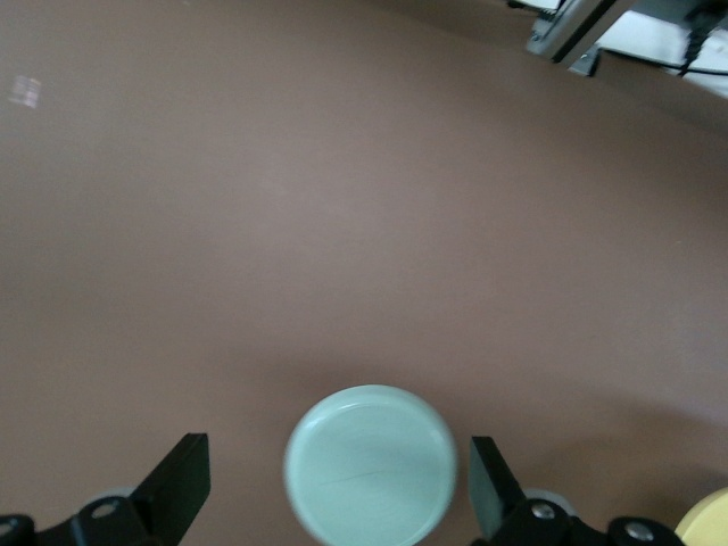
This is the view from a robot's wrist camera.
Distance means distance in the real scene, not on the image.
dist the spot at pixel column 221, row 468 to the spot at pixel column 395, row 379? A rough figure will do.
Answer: The distance is about 0.21m.
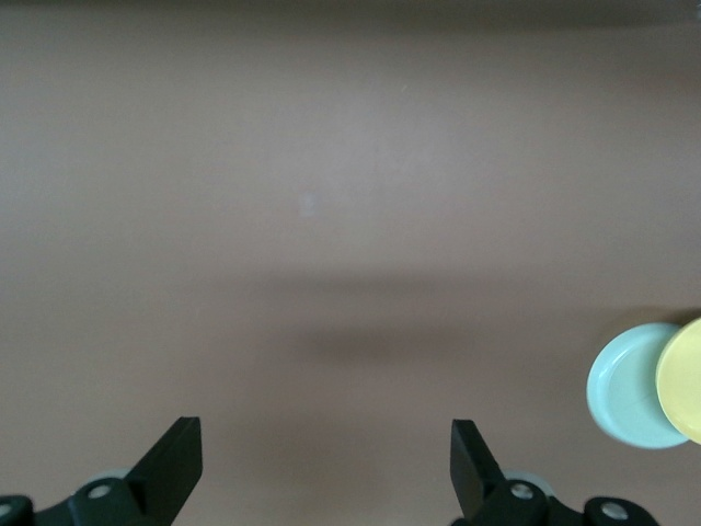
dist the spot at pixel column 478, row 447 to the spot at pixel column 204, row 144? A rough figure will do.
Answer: The distance is about 0.55m.
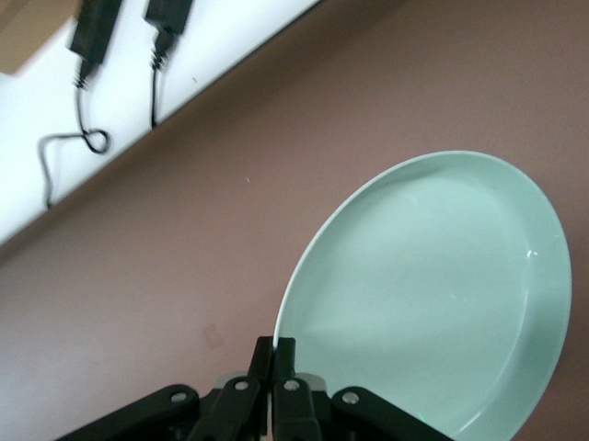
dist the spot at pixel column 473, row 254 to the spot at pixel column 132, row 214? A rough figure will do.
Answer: The distance is about 0.43m.
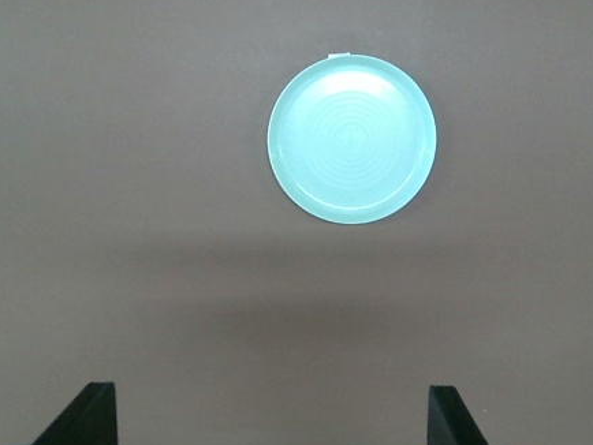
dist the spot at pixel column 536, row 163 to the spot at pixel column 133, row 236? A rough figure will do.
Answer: The distance is about 0.47m.
